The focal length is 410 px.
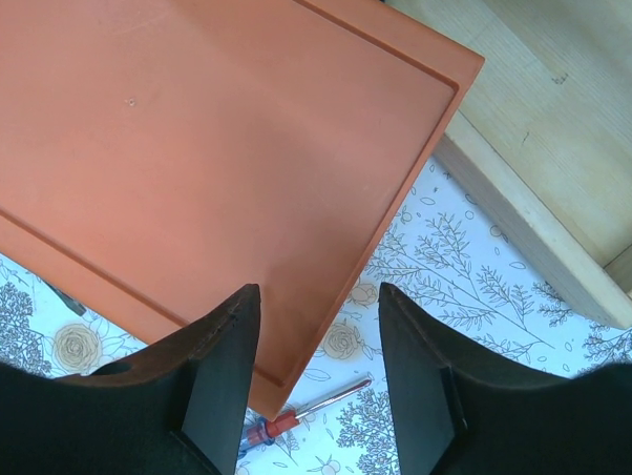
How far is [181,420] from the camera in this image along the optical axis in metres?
0.07

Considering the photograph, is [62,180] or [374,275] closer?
[62,180]

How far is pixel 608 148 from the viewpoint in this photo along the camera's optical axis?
0.29 metres

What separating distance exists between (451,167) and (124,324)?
0.736ft

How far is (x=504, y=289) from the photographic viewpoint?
29.6 centimetres

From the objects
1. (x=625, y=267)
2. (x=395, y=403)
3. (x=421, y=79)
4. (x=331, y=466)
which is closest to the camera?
(x=395, y=403)

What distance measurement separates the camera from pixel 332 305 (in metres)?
0.16

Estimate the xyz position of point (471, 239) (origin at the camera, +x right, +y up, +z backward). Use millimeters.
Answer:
(114, -1, -298)

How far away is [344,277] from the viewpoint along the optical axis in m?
0.16

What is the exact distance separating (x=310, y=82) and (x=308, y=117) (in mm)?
14

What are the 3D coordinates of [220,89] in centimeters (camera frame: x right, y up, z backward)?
(-3.8, 5.9, -16.5)

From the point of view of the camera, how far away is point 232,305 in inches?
4.78

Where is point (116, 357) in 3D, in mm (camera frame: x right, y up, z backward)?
(-155, -93, -320)

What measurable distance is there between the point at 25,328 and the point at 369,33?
13.25 inches

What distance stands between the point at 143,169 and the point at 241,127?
44 mm

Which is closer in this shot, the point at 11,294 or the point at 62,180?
the point at 62,180

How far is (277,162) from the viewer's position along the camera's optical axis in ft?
0.54

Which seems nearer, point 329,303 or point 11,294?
point 329,303

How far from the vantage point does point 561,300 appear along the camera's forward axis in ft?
0.96

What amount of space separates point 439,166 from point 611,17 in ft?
0.52

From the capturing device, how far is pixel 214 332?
3.87 inches

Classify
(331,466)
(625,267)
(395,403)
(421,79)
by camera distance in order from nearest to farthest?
1. (395,403)
2. (421,79)
3. (625,267)
4. (331,466)

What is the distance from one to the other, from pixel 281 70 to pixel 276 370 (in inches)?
4.68
